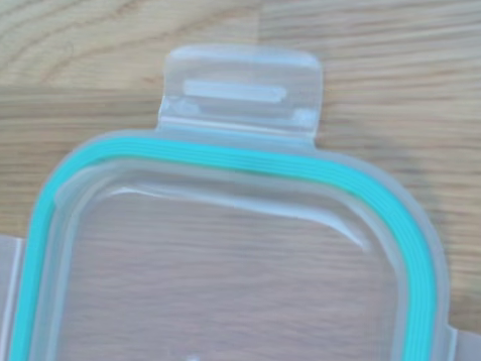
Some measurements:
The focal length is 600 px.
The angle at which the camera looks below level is 69 deg.
